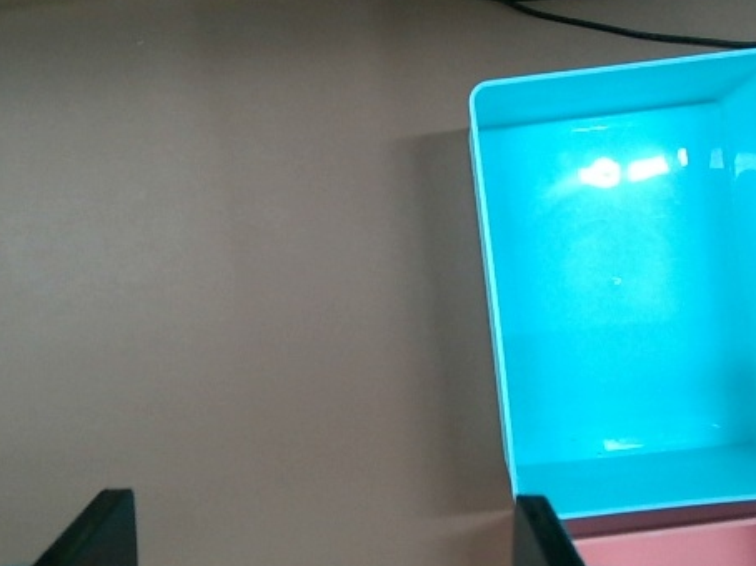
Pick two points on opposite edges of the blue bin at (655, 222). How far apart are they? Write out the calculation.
Real size ≈ 31.9 cm
Edges: (635, 64), (684, 504)
Size in pixels = sqrt((684 - 635)^2 + (504 - 64)^2) = 443 px
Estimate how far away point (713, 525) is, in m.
0.456
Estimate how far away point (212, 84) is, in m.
0.580
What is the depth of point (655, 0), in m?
0.561
